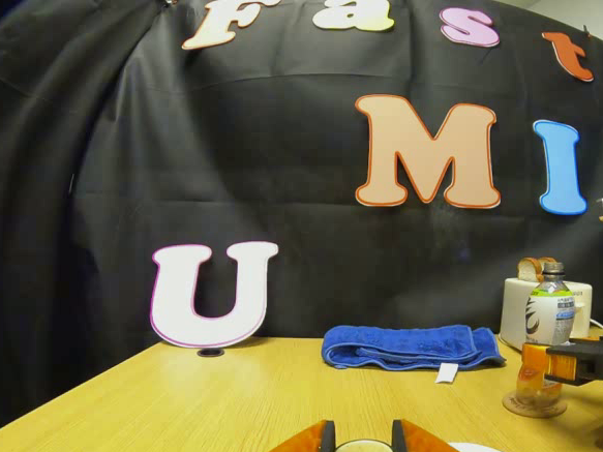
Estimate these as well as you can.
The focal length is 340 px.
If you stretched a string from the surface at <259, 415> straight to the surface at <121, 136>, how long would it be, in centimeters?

They're about 86.1 centimeters apart.

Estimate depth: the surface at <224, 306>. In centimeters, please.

I'd estimate 82.8 centimeters.

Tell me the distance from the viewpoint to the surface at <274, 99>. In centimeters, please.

84.8 centimeters or so.

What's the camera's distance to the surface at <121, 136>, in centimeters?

81.2 centimeters, roughly.

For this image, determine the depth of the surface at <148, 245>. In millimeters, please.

About 813 millimeters from the camera.

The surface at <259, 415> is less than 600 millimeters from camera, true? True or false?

True

